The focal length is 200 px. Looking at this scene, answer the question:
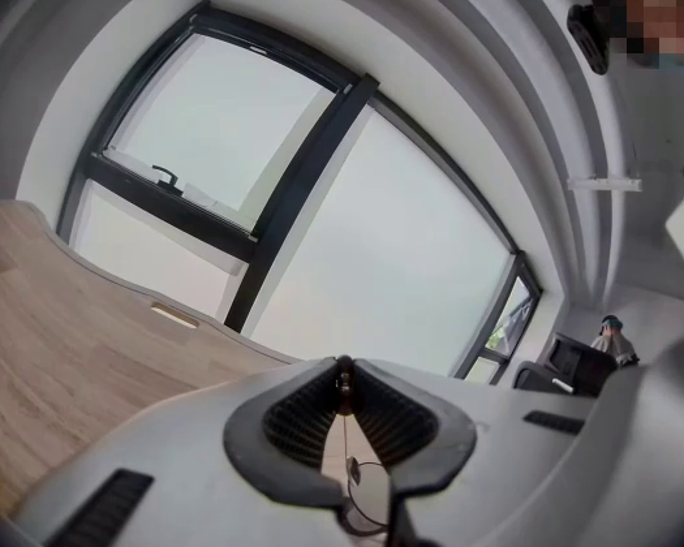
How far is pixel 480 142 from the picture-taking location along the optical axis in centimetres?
68.0

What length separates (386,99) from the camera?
28.20 inches

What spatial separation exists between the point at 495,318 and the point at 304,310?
1.47 m

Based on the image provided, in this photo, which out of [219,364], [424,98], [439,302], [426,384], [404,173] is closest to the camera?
[426,384]

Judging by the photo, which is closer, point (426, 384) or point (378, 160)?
point (426, 384)

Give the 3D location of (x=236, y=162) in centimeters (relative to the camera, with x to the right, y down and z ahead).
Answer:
(-41.9, -43.7, 65.6)

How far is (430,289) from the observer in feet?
3.67

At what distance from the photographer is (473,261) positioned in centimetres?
120.0

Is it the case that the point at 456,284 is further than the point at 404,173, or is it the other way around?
the point at 456,284

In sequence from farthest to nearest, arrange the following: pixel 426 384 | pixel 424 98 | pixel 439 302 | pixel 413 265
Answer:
pixel 439 302
pixel 413 265
pixel 424 98
pixel 426 384

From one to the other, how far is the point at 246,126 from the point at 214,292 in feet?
2.26

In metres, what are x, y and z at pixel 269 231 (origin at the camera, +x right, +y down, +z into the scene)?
(-0.261, -0.150, 0.670)

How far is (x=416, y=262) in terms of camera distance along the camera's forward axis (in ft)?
3.42

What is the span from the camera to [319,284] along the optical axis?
89.4 centimetres

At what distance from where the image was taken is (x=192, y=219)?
2.000 ft

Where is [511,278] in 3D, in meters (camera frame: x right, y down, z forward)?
(1.372, 0.053, 1.313)

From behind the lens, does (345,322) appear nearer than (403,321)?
Yes

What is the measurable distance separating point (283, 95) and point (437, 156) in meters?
0.81

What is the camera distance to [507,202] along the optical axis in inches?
36.77

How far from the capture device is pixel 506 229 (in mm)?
1180

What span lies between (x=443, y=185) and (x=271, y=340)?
123.0 cm

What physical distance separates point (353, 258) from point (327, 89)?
0.78 metres

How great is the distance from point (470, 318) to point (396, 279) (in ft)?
2.70
